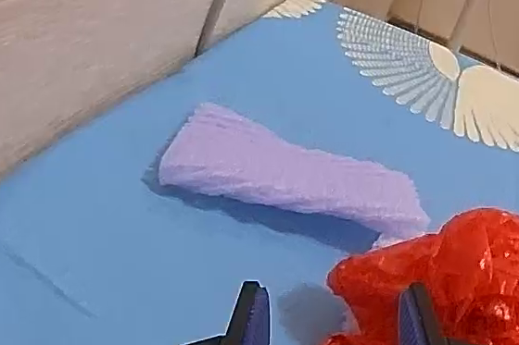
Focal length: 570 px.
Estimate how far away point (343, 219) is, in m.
0.323
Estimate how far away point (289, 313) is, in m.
0.251
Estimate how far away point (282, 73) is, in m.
0.454
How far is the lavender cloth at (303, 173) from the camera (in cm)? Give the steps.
Real span ≈ 14.8 cm
Endpoints: (173, 140), (420, 204)
Span in the image = √((420 - 173)² + (204 - 140)²) = 255 px
Distance from the camera = focal length × real span / span in the image = 570 × 14.8 / 255 = 33.1 cm
